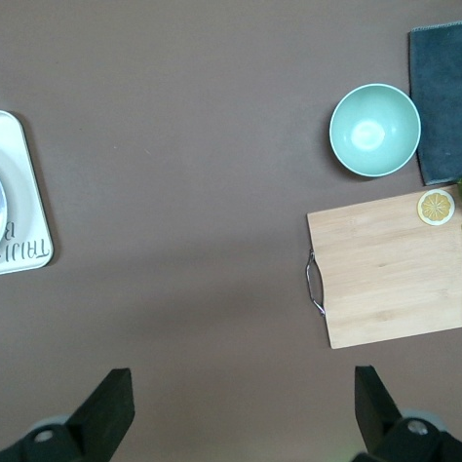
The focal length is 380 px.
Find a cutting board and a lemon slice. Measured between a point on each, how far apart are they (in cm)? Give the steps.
Cutting board: pixel (392, 268), depth ≈ 62.1 cm
Lemon slice: pixel (436, 205), depth ≈ 60.2 cm
Offset in the image plane ≈ 12.2 cm
Depth offset = 62.1 − 60.2 = 1.9 cm
Total distance = √(offset in the image plane² + depth offset²) = √(12.2² + 1.9²) = 12.3 cm
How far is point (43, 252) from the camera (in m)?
0.641
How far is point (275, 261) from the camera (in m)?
0.634
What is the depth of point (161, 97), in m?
0.603
